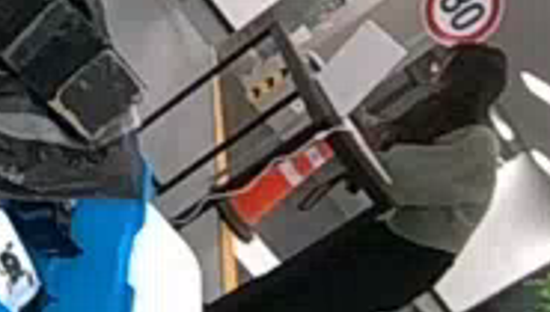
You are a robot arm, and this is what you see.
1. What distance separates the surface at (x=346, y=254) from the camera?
193 cm.
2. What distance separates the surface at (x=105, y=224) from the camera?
53 cm.
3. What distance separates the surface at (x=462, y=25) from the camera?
348 cm.
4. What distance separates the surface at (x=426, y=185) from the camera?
184 cm.
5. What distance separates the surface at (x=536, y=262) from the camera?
681 cm.
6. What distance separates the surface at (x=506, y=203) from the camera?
675 cm.
